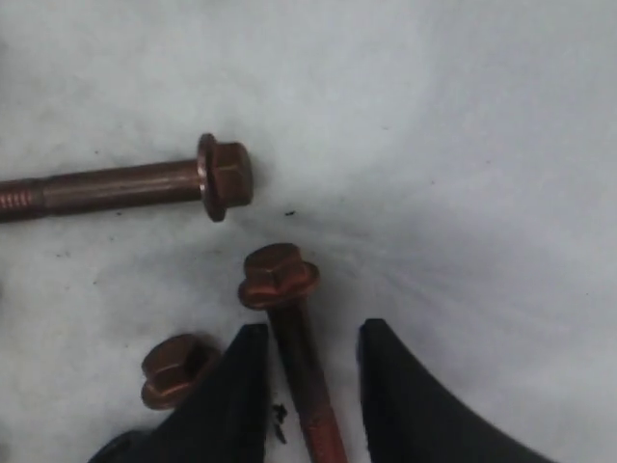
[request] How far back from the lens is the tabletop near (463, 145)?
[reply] 128 mm
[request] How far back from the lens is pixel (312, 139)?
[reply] 123 mm
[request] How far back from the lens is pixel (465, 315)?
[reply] 140 mm
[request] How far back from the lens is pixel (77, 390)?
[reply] 132 mm
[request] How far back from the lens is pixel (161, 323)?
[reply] 130 mm
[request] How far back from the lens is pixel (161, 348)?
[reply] 124 mm
